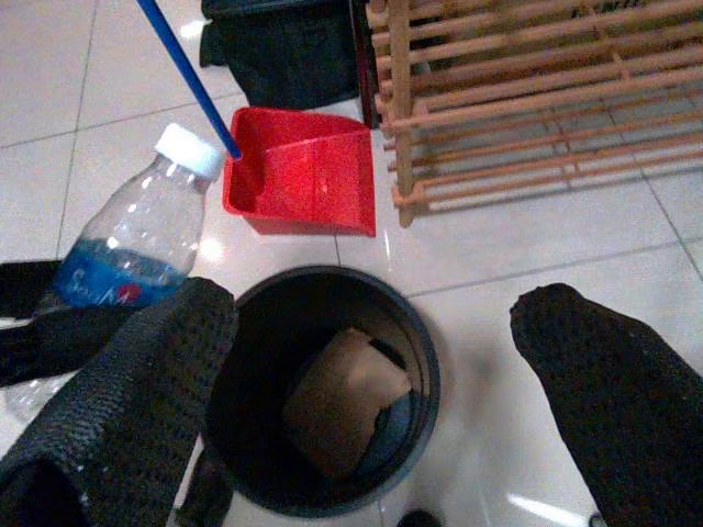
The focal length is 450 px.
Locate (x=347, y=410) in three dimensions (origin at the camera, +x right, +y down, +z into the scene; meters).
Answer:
(-0.003, 0.217, 0.631)

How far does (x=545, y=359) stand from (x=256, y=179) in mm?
782

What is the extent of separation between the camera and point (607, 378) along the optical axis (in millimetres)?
74

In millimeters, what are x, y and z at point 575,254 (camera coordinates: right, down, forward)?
(353, -5, 691)

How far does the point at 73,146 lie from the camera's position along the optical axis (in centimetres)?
92.9

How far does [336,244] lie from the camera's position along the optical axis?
0.760 metres

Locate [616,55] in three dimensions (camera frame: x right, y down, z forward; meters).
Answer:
(0.302, -0.228, 0.498)

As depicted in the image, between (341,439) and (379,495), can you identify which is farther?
(341,439)

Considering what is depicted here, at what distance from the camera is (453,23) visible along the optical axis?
496mm

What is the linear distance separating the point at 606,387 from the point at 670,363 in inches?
0.43

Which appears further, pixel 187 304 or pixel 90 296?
pixel 90 296

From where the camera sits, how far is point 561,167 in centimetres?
73.7

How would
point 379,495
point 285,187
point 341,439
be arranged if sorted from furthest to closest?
point 285,187 > point 341,439 > point 379,495

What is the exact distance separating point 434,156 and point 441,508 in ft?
1.775

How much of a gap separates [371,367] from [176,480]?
578 mm

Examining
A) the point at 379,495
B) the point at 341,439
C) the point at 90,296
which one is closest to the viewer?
the point at 90,296

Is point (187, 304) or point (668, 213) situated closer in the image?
point (187, 304)

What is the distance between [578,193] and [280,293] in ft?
1.696

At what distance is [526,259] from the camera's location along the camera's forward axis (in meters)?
0.698

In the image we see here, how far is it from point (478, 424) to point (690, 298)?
0.366 m

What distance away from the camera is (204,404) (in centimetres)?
8.5

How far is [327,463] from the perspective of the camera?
60.7 centimetres

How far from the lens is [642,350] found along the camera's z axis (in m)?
0.069
